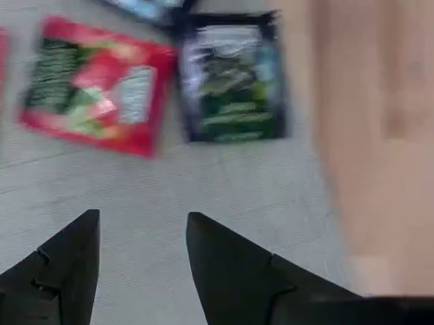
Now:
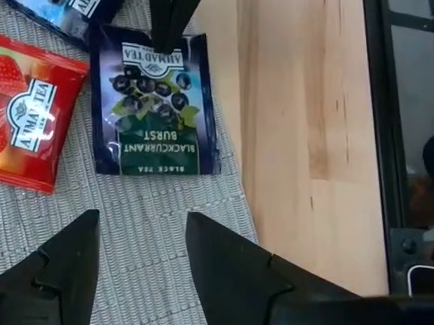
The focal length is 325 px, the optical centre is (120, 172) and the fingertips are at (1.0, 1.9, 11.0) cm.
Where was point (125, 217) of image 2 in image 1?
[212, 177]
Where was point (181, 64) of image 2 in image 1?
[254, 40]
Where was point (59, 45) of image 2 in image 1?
[153, 34]
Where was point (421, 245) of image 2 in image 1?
out of view
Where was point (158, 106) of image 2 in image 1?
[235, 81]
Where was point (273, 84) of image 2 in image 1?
[343, 52]
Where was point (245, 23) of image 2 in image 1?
out of view
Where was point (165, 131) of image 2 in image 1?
[242, 103]
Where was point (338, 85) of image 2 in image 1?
[416, 46]
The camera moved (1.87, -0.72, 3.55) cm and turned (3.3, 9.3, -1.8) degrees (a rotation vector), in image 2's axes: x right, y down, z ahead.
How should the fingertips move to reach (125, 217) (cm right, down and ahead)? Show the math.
In image 1: (212, 177)
Lens distortion: small
With the camera's turn undone = (212, 177) rotated by (-3.3, -9.3, 1.8) degrees = (157, 197)
Disparity in x = 157 - 125 = 32 px
Pixels from centre = 157 - 120 = 37 px
Depth = (focal length * move right - pixels from centre * move ahead) / disparity = (325 * 1.87 - 37 * 3.55) / 32 = (607.75 - 131.35) / 32 = 476.4 / 32 = 14.9 cm
Right of the camera = (x - centre x) * depth / focal length = (125 - 120) * 14.9 / 325 = 0.2 cm
Down from the camera = (y - centre y) * depth / focal length = (217 - 172) * 14.9 / 325 = 2.1 cm
From the fingertips = (right, down, depth) - fingertips = (0.2, 2.1, 14.9) - (1.0, 1.9, 11.0) = (-0.8, 0.2, 3.9) cm
Between the fingers? no
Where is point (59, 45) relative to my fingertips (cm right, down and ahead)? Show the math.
In image 1: (153, 34)
Lens distortion: small
With the camera's turn undone = (153, 34) rotated by (-3.3, -9.3, 1.8) degrees = (104, 56)
Disparity in x = 104 - 59 = 45 px
Pixels from centre = 104 - 120 = -16 px
Depth = (focal length * move right - pixels from centre * move ahead) / disparity = (325 * 1.87 - (-16) * 3.55) / 45 = (607.75 - (-56.8)) / 45 = 664.55 / 45 = 14.8 cm
Right of the camera = (x - centre x) * depth / focal length = (59 - 120) * 14.8 / 325 = -2.8 cm
Down from the camera = (y - centre y) * depth / focal length = (45 - 172) * 14.8 / 325 = -5.8 cm
From the fingertips = (right, down, depth) - fingertips = (-2.8, -5.8, 14.8) - (1.0, 1.9, 11.0) = (-3.8, -7.7, 3.8) cm
Between the fingers? no
